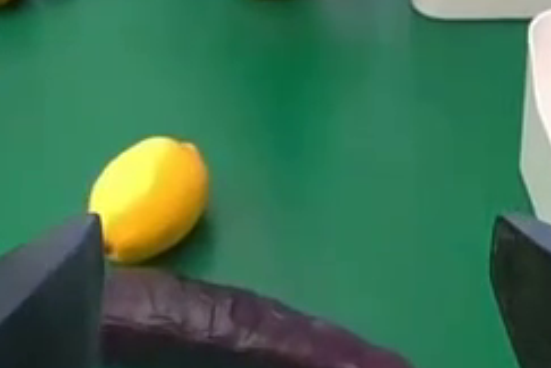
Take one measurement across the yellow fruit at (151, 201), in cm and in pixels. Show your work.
Real size ≈ 4.9 cm
Edge pixels: (127, 151), (173, 245)
Size in pixels = sqrt((173 - 127)^2 + (245 - 151)^2) = 105 px
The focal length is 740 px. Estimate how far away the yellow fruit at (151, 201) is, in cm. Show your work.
Distance = focal length * real size / size in pixels = 740 * 4.9 / 105 = 34.5 cm
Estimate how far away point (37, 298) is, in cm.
7.9
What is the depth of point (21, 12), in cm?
54.1
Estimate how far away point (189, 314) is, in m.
0.294
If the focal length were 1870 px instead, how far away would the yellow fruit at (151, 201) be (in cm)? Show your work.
Distance = focal length * real size / size in pixels = 1870 * 4.9 / 105 = 87.3 cm
